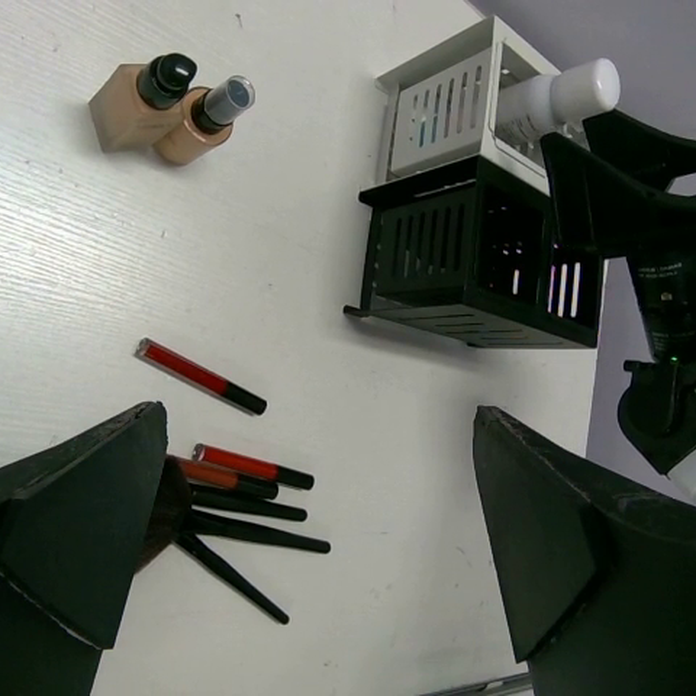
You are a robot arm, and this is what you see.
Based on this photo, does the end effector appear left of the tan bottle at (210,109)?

No

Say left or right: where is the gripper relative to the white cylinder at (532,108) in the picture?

left

